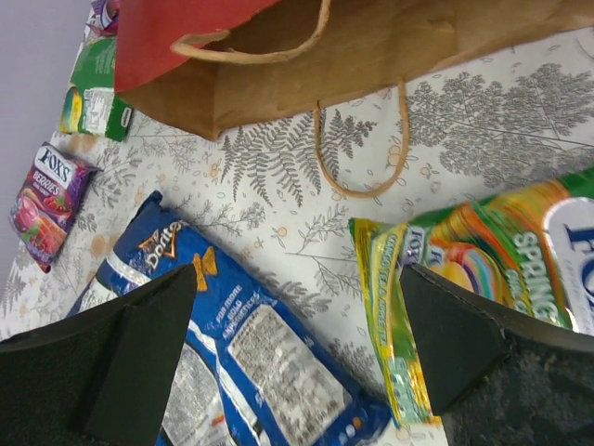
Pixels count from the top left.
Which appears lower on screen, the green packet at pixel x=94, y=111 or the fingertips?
The fingertips
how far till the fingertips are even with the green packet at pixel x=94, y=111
0.326 metres
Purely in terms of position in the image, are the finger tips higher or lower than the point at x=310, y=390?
Higher
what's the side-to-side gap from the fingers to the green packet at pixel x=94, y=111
Left 0.264 metres
